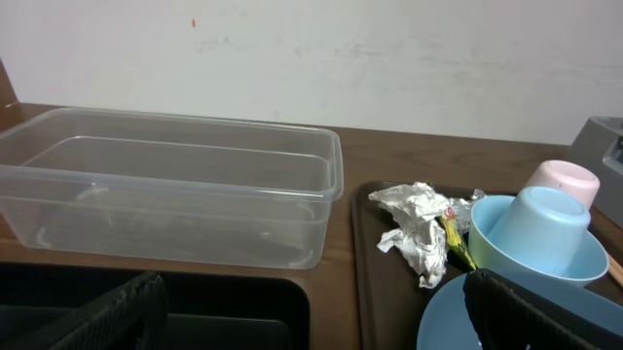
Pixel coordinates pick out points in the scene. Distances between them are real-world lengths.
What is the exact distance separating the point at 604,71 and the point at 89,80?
926 mm

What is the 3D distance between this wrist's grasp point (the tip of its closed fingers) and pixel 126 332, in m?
0.049

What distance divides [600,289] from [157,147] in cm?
49.2

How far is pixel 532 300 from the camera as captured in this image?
0.071 metres

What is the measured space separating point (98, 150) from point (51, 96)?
1.146 ft

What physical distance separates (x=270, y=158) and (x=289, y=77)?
0.827 ft

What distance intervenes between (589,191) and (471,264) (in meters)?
0.152

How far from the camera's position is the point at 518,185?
1.584 ft

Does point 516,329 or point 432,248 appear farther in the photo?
point 432,248

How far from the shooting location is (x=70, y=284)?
9.78 inches

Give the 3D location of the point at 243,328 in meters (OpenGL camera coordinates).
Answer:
(-0.056, -0.122, -0.253)

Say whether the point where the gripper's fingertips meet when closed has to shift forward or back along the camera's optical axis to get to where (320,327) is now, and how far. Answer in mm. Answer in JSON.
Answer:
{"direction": "forward", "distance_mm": 164}

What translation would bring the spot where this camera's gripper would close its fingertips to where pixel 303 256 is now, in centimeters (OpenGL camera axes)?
(-0.9, -4.2, -20.2)

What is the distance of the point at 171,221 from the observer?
268mm

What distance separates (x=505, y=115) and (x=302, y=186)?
0.458 metres

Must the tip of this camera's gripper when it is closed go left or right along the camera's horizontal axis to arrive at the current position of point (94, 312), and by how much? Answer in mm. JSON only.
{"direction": "left", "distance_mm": 46}

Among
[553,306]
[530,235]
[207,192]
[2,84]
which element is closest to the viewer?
[553,306]

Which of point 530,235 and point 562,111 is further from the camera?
point 562,111

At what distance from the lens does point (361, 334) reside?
252 mm

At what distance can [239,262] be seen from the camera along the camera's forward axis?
0.302 meters

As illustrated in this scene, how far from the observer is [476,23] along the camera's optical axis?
0.518 meters

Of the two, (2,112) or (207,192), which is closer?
(207,192)

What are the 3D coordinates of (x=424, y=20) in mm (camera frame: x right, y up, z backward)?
(182, 255, -517)

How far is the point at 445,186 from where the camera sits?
1.475 ft

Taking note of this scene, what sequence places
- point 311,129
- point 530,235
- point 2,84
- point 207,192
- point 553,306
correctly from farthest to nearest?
point 2,84 > point 311,129 > point 530,235 > point 207,192 > point 553,306

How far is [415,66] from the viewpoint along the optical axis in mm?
554

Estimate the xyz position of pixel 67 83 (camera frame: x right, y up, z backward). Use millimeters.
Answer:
(-450, 170, -571)
